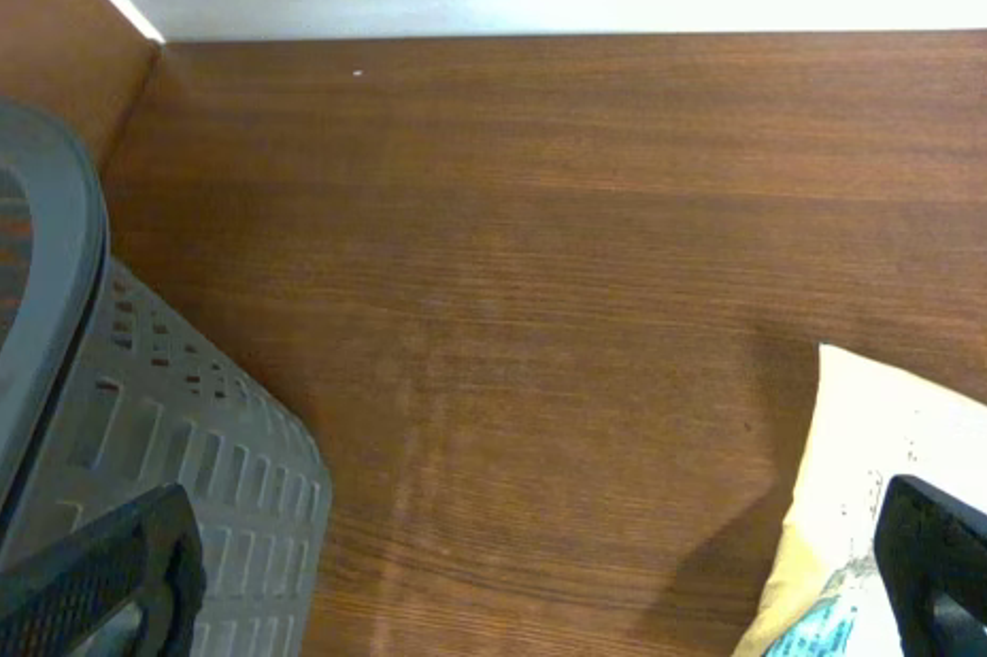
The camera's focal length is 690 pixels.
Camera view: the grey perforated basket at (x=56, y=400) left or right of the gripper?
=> left
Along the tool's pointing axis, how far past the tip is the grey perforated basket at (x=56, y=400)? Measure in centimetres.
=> about 7.3 cm
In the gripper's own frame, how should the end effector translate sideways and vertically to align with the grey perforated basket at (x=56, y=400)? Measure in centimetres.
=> left by 12.5 cm, then down by 3.4 cm
